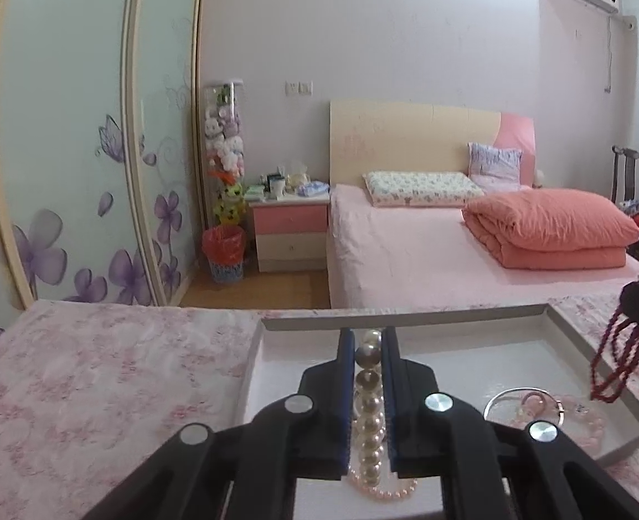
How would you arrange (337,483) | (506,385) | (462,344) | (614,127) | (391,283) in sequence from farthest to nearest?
(614,127) → (391,283) → (462,344) → (506,385) → (337,483)

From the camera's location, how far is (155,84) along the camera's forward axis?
1427 millimetres

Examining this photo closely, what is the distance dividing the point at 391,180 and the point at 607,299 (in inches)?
63.58

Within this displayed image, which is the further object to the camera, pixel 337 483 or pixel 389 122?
pixel 389 122

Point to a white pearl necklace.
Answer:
[369,425]

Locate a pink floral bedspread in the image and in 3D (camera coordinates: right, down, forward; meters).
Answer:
(91, 392), at (-0.239, 0.133, 0.272)

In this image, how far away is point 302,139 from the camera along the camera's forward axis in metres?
2.142

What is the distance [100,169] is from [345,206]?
1236mm

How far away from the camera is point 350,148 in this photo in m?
2.084

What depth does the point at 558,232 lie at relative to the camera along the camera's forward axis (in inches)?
40.34

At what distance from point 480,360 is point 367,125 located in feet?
6.491

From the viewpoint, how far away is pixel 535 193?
4.039 feet

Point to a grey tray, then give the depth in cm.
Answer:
(479, 315), 33.7 cm

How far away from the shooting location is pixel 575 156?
2.136 meters

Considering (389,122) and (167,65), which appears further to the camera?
(389,122)

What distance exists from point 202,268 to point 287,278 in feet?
1.979

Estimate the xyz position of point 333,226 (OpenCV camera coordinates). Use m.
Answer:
(0.071, -0.171, 1.737)

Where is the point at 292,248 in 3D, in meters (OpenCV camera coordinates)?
(-0.162, -0.068, 2.050)

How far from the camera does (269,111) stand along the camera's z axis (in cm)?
206.2

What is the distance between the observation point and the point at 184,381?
30.0cm
